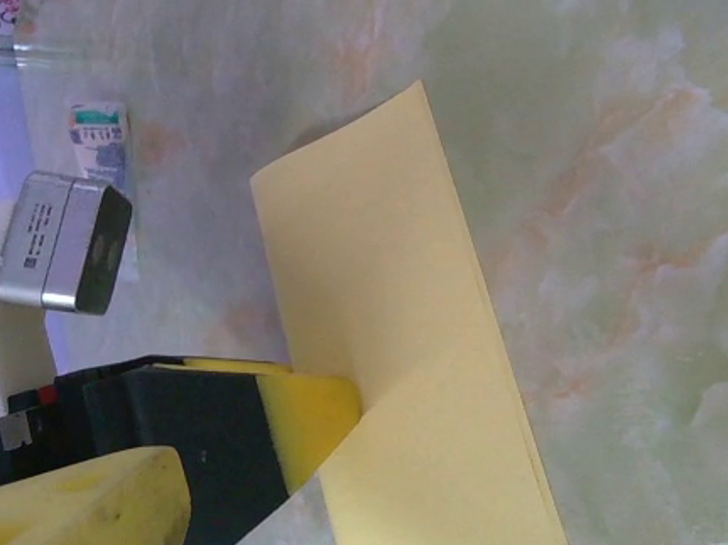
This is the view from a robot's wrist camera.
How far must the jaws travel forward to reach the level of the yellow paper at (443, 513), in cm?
About 8.9 centimeters
